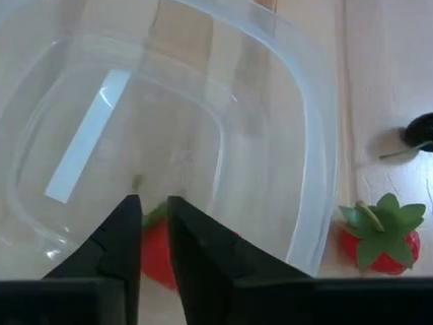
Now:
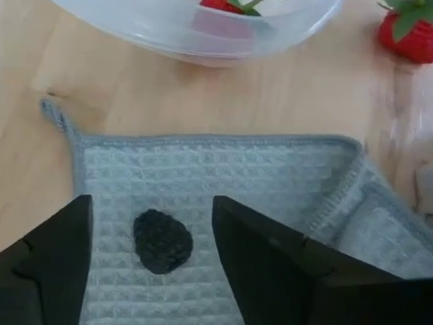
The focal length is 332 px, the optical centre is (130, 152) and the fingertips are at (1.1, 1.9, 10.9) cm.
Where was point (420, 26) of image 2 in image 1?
[385, 259]
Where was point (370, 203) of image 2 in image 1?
out of view
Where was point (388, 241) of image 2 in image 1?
out of view
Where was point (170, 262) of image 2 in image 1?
out of view
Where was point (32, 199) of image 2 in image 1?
out of view
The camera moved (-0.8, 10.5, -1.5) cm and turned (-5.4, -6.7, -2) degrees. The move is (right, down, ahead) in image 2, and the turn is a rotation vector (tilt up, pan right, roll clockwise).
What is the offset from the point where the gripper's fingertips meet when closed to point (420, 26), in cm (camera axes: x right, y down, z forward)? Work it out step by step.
In image 1: (385, 259)
Lens distortion: small
Without the rotation = (385, 259) rotated by (5.4, 6.7, 2) degrees = (440, 245)
Disparity in y = 245 - 26 = 219 px
Pixels from centre = 245 - 152 = 93 px
Depth = (focal length × move down - pixels from centre × move ahead) / disparity = (332 × 10.5 - 93 × (-1.5)) / 219 = (3486 - (-139.5)) / 219 = 3625.5 / 219 = 16.6 cm
Right of the camera ≈ 14.7 cm
Down from the camera ≈ -6.3 cm
Offset = (right, down, depth) - fingertips = (14.7, -6.3, 16.6) - (1.1, 1.9, 10.9) = (13.6, -8.2, 5.7) cm
Is that point where the fingertips would close? no
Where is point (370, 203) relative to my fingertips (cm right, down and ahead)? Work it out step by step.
In image 1: out of view, so can't triangulate
Depth ≈ 13.7 cm
Right of the camera = (x - centre x) × depth / focal length = (370 - 130) × 13.7 / 332 = 9.9 cm
Down from the camera = (y - centre y) × depth / focal length = (203 - 152) × 13.7 / 332 = 2.1 cm
Offset = (right, down, depth) - fingertips = (9.9, 2.1, 13.7) - (1.1, 1.9, 10.9) = (8.8, 0.2, 2.8) cm
Is that point where the fingertips would close? no
